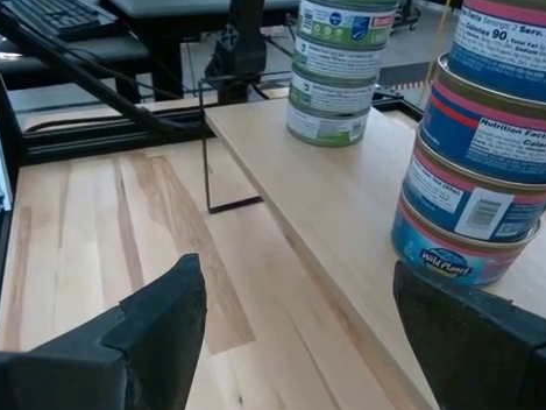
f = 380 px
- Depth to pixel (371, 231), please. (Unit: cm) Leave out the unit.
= 28.2
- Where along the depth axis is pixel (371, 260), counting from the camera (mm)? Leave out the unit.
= 258
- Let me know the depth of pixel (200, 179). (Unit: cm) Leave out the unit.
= 57.3
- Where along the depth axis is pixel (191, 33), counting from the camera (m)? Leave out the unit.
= 0.906
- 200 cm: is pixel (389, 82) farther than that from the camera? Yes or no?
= Yes.
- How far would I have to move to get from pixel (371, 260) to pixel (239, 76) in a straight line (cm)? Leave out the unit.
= 42.1
